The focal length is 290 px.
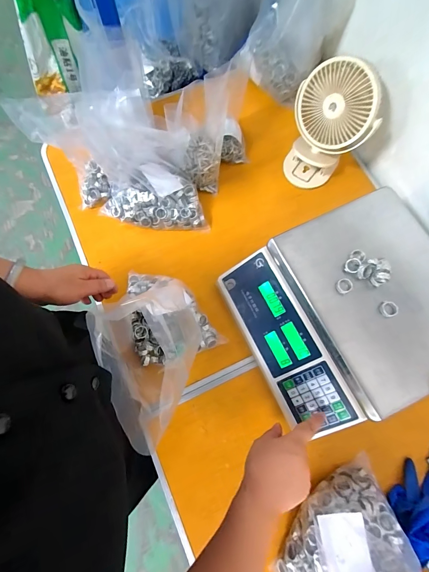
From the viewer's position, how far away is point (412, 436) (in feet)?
1.548

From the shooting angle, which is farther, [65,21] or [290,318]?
[65,21]

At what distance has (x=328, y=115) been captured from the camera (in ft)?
1.684

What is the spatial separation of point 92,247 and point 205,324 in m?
0.264

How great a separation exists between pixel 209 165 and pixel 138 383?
1.301 feet

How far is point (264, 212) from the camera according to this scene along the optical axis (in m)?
0.589

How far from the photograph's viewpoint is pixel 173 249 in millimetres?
564

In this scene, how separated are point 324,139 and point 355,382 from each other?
0.428 m

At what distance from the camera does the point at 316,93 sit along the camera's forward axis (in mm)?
518

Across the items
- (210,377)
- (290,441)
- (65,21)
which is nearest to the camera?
(290,441)

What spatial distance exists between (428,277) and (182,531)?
517 millimetres

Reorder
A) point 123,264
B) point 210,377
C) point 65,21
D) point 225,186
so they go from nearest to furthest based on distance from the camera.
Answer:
point 210,377 → point 123,264 → point 225,186 → point 65,21

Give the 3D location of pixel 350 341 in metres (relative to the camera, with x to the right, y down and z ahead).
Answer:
(0.189, 0.077, 0.409)

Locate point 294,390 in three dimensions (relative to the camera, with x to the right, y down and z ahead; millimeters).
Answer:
(121, 159, 444)

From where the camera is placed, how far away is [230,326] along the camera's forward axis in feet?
1.722

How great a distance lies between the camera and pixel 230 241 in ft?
1.894

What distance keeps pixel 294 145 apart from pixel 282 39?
19.4 cm

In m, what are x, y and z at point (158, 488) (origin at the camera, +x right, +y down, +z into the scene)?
(-0.192, 0.693, 1.004)

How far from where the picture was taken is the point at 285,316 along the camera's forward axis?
1.503 ft

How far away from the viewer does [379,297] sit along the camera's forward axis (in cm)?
42.3

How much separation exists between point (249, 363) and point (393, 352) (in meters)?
0.213

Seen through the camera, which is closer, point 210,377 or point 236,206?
point 210,377

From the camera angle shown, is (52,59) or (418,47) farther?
(52,59)
